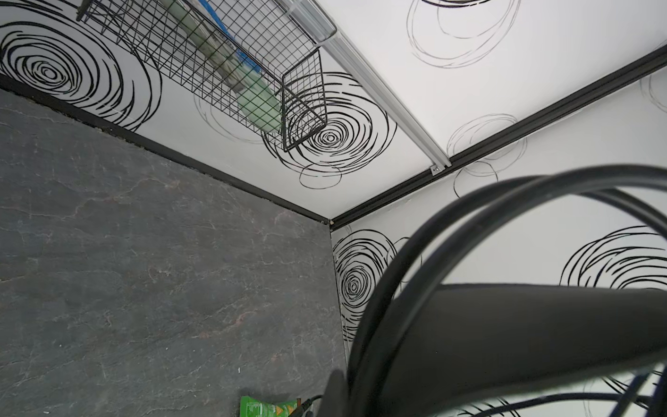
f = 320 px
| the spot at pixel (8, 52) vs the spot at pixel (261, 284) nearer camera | the spot at pixel (8, 52) |
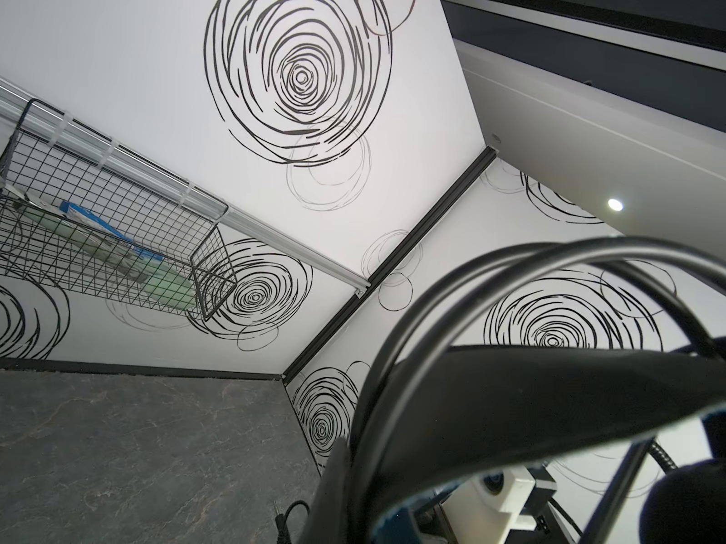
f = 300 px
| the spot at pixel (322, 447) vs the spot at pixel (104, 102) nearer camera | the spot at pixel (104, 102) |
